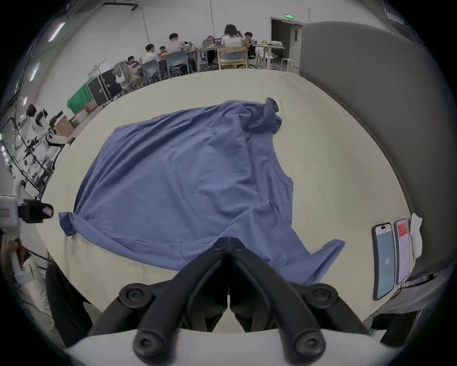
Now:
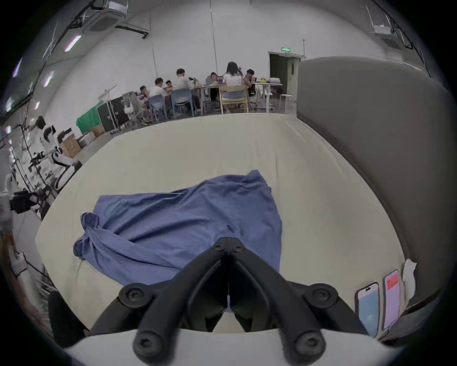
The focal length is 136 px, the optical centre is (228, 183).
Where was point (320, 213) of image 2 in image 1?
[329, 149]
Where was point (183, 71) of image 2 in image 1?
[176, 35]
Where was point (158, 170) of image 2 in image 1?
[157, 115]
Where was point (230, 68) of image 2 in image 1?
[229, 30]
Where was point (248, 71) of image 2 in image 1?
[247, 33]
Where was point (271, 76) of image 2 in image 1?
[273, 39]
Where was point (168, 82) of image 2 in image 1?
[161, 48]
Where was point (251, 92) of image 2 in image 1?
[251, 55]
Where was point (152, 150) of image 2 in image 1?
[150, 103]
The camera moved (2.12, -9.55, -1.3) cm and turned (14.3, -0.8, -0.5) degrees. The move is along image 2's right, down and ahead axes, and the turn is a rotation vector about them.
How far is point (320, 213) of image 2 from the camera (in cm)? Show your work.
Same point in image 1: (329, 149)
Lens distortion: too large to triangulate
Depth ~ 30.5 cm
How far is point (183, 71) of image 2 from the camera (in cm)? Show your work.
Same point in image 1: (176, 35)
Lens distortion: too large to triangulate
Depth ~ 229.2 cm
